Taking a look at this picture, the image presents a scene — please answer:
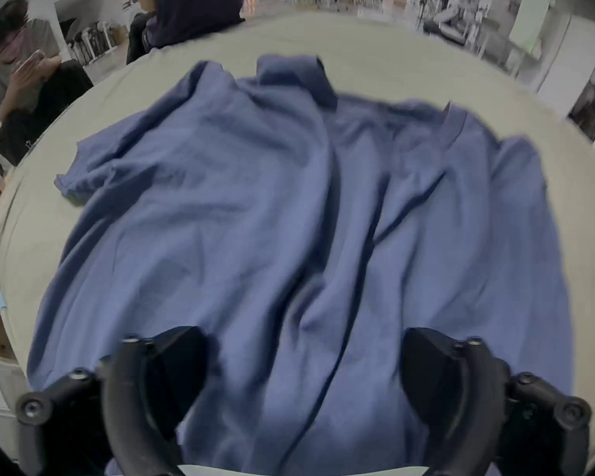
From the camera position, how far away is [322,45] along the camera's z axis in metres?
0.308

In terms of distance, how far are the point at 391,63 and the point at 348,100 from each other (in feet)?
0.578

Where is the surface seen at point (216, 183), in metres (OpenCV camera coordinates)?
(-0.072, -0.049, 0.186)

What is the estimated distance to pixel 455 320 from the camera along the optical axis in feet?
0.453

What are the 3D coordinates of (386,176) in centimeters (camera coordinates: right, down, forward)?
(7.7, -5.3, 17.8)

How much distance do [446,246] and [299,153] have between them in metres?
0.151

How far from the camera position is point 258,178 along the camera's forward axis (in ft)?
0.601

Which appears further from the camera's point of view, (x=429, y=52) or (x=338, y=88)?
(x=429, y=52)

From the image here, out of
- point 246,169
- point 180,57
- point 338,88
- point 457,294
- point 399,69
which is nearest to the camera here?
point 457,294

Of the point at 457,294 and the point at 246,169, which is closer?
the point at 457,294

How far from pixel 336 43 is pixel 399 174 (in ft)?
1.178

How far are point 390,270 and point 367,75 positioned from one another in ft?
0.877

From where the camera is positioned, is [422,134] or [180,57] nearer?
[422,134]

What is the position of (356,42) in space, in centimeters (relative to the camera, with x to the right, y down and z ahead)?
(12.2, -41.0, 33.3)

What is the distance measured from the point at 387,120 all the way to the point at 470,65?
547mm

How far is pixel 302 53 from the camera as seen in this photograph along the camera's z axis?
28.3 centimetres

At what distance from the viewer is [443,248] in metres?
0.160

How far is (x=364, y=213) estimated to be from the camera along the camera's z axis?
0.163 meters

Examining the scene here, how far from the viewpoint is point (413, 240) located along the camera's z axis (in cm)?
15.7

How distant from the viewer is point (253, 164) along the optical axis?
190 mm

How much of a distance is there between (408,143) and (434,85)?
6.74 inches

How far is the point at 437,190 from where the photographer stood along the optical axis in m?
0.177

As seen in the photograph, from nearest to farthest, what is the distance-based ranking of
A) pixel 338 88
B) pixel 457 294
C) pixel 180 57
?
pixel 457 294 < pixel 338 88 < pixel 180 57
